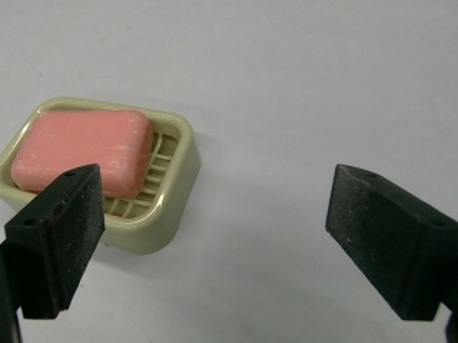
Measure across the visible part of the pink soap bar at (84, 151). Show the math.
Real span: about 7.7 cm
Edges: (20, 147), (148, 155)
Apparent span = sqrt((148 - 20)^2 + (155 - 147)^2) = 128 px
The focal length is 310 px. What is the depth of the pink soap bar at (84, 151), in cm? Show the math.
Depth = focal length * real span / apparent span = 310 * 7.7 / 128 = 18.6 cm
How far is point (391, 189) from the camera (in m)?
0.080
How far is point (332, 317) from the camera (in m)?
0.158
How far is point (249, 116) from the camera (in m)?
0.235
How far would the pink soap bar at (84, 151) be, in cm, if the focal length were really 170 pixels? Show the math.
Depth = focal length * real span / apparent span = 170 * 7.7 / 128 = 10.2 cm
